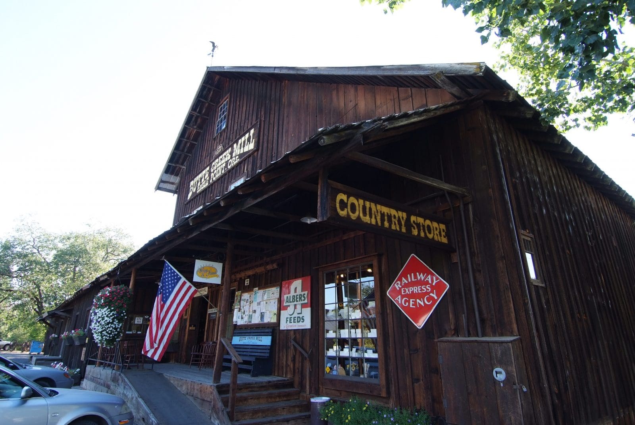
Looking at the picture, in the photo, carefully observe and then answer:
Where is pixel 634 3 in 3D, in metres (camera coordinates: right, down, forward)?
(3.06, -2.01, 3.59)

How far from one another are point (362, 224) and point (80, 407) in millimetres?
4625

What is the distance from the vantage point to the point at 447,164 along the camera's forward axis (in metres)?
5.69

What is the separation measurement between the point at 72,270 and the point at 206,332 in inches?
1108

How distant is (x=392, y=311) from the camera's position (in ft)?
19.0

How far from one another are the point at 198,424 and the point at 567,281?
6.40 meters

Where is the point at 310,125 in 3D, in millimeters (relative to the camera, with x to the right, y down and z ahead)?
(-166, -2086, 8891)

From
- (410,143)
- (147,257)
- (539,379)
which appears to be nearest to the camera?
(539,379)

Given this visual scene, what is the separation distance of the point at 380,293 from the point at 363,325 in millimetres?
680

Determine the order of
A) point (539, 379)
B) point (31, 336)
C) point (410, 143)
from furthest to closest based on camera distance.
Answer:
point (31, 336)
point (410, 143)
point (539, 379)

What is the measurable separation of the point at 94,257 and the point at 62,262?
107 inches

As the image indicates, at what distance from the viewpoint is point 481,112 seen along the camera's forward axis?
5.57 m

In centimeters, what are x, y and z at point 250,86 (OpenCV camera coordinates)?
(-216, -404, 1194)

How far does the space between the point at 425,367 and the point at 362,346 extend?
4.25ft

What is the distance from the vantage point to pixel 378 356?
579cm

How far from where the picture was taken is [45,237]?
3291cm

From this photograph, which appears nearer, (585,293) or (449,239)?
(449,239)

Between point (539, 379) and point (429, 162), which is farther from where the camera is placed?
point (429, 162)

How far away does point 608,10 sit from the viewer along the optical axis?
427cm

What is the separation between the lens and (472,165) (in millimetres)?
5383

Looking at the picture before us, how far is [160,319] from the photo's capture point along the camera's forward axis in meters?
7.72

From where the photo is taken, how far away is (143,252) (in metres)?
8.80

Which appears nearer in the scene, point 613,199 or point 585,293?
point 585,293
